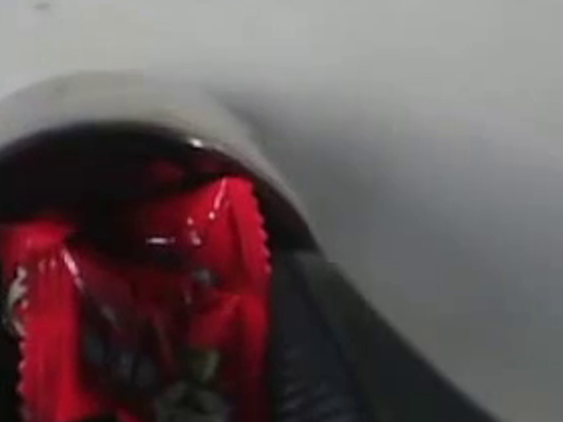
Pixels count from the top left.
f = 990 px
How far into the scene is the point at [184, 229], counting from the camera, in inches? approximately 5.6 in
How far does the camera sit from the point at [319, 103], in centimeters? approximately 21.8 cm
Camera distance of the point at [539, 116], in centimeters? approximately 22.7 cm
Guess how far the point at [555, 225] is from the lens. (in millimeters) approximately 232 mm
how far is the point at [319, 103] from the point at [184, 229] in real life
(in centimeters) approximately 8.2 cm
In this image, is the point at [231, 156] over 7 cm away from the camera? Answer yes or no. yes
